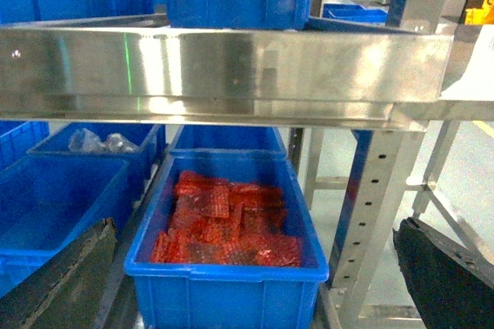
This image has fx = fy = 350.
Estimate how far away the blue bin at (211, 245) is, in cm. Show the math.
Physical size ≈ 34.8 cm
Edge pixels: (132, 243), (321, 248)
Size in the image = √((321 − 132)² + (248 − 243)²) = 189 px
Distance = focal length × physical size / size in the image = 350 × 34.8 / 189 = 64.4 cm
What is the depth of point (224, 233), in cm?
81.0
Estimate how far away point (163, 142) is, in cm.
135.5
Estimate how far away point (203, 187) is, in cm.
96.3
